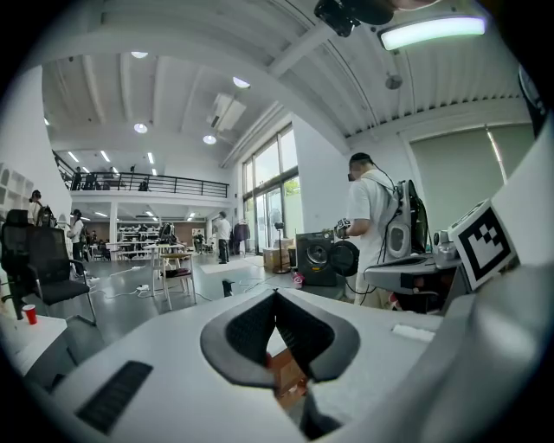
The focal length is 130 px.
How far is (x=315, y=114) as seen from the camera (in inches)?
52.55

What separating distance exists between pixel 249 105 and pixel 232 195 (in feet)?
11.980

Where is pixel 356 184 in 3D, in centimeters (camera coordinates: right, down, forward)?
(50.5, -24.1, 73.7)

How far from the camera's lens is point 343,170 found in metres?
2.241

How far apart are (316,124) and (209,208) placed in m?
5.381

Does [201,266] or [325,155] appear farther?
[201,266]

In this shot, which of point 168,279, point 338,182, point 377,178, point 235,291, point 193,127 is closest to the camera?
point 377,178

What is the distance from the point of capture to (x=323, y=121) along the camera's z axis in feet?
4.753

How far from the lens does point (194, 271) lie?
2.811 meters

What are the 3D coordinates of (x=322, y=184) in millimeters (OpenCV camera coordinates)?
(963, -794, 2594)

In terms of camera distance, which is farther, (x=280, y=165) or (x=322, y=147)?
(x=280, y=165)

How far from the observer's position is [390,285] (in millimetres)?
127

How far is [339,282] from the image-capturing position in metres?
1.853

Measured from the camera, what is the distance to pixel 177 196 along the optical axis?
176.71 inches

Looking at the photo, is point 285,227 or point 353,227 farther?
point 285,227

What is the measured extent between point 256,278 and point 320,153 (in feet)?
9.583

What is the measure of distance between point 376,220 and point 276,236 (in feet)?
11.540

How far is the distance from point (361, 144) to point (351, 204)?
6.633 feet

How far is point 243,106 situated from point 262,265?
4913mm

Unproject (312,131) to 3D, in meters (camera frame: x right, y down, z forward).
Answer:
(0.840, -2.156, 2.657)

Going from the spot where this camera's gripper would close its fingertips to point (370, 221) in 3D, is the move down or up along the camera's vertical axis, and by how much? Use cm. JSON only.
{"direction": "up", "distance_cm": 6.4}

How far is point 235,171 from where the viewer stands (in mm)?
5649

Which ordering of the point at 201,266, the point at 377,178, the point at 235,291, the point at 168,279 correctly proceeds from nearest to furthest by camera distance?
the point at 377,178 < the point at 168,279 < the point at 235,291 < the point at 201,266

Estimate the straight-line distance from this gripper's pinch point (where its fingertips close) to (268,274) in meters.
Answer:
2.729

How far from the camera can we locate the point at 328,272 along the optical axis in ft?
5.959

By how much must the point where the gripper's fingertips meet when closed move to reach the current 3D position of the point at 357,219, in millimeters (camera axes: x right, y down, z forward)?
(479, -74, 608)

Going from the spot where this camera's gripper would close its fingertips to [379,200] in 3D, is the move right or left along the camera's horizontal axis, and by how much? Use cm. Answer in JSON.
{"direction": "right", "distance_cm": 61.8}
